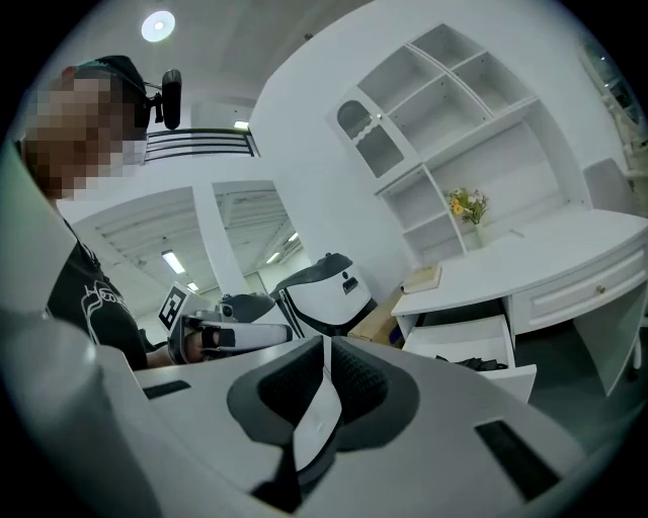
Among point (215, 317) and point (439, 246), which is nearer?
point (215, 317)

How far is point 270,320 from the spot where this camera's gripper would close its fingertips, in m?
0.693

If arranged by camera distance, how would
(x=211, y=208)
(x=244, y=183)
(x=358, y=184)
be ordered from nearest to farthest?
(x=358, y=184) < (x=211, y=208) < (x=244, y=183)

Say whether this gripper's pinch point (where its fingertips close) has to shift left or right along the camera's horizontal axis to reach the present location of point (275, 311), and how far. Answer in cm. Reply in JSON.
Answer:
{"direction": "left", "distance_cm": 25.1}

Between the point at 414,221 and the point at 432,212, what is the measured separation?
0.131 metres

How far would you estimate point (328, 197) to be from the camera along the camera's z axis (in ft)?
4.705

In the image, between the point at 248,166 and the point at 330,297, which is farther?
the point at 248,166

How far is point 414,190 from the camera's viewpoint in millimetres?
870

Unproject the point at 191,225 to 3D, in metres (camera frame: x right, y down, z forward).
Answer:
(-2.251, -0.585, 2.060)

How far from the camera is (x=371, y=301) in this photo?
46.39 inches

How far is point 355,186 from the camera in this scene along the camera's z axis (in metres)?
1.204

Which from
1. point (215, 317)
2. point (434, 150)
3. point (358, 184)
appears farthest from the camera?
point (358, 184)

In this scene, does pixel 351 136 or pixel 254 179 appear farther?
pixel 254 179

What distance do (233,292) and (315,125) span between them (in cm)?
183.7

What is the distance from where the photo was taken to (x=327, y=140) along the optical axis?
1236 millimetres

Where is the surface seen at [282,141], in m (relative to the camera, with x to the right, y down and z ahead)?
(-0.544, -1.521, 1.631)

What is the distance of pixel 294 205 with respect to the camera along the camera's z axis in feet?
5.938

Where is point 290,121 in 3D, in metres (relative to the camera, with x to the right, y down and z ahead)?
(-0.427, -1.666, 1.449)

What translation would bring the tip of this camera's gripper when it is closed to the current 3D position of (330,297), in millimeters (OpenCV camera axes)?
(39, 186, 832)

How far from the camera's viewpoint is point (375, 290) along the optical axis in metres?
1.348

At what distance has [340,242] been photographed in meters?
1.487

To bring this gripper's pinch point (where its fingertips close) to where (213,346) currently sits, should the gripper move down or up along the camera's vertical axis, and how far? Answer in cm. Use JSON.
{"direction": "down", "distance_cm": 4.0}

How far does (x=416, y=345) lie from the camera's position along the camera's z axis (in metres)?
0.476

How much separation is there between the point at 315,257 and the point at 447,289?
1443 mm

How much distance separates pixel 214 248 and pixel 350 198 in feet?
4.462

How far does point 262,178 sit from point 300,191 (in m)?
0.668

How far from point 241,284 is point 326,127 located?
67.31 inches
